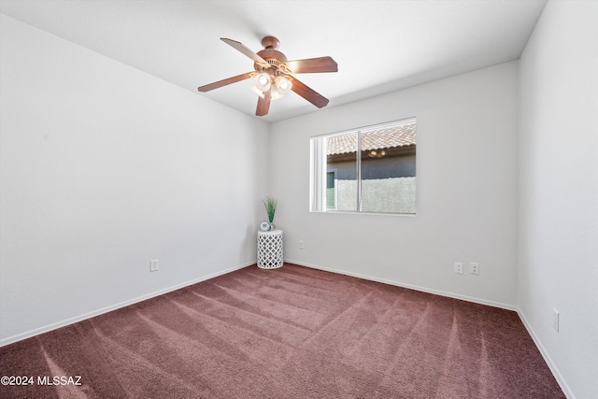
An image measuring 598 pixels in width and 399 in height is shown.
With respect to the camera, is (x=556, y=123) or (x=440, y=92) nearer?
(x=556, y=123)

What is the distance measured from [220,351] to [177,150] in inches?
90.9

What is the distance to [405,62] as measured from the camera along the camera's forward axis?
93.6 inches

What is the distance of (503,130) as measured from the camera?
238cm

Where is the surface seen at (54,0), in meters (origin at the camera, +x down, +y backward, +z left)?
(-1.41, -1.67, 1.73)

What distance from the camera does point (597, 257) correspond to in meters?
1.10

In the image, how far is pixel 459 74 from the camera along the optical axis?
2.61 meters

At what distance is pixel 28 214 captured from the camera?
6.28 feet

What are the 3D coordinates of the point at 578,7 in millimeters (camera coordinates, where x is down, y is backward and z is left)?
(-1027, -1266, -1500)

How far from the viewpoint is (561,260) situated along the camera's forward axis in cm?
145

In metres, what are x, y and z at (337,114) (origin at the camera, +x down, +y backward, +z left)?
(-1.29, -3.57, -0.59)

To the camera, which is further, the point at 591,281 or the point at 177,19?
the point at 177,19

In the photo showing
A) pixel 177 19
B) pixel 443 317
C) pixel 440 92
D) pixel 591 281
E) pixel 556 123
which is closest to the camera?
pixel 591 281

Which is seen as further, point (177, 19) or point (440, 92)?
point (440, 92)

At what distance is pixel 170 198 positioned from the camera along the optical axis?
288cm

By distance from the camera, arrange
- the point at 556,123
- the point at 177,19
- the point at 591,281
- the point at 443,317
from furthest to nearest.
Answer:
the point at 443,317, the point at 177,19, the point at 556,123, the point at 591,281

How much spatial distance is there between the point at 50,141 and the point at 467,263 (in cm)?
416

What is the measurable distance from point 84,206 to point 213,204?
1.41m

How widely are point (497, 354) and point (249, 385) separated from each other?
5.68ft

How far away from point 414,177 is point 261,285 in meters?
2.48

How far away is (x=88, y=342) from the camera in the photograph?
183 centimetres

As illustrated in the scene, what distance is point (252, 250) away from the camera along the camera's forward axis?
4.01m

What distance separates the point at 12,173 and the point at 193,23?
1.84 m
